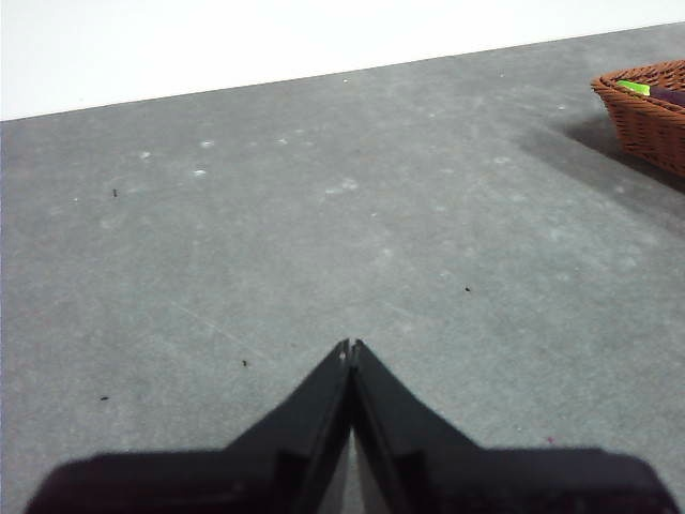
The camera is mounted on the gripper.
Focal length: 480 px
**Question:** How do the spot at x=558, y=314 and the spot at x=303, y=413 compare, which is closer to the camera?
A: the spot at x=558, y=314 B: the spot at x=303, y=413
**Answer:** B

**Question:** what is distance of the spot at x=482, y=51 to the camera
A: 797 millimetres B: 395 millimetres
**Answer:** A

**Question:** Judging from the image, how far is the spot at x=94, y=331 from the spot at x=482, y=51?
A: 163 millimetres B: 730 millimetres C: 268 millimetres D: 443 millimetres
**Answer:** B

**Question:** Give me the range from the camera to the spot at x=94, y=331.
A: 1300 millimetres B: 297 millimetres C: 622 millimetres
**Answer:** B

